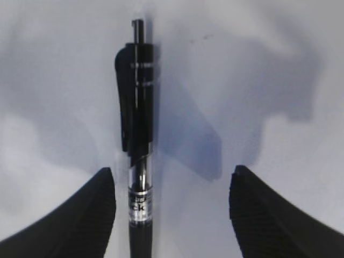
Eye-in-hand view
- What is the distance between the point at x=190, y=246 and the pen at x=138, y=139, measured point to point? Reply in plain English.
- The segment joining the point at x=190, y=246 and the pen at x=138, y=139 has a length of 0.069 metres.
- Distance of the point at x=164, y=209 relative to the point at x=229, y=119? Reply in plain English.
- The point at x=229, y=119 and the point at x=164, y=209 are 0.058 metres apart.
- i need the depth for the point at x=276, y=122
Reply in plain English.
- From the lens, the point at x=276, y=122 is about 0.122 metres away.
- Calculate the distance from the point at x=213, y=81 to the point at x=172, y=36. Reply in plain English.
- The straight-line distance between the point at x=213, y=81 and the point at x=172, y=36 is 0.026 metres.
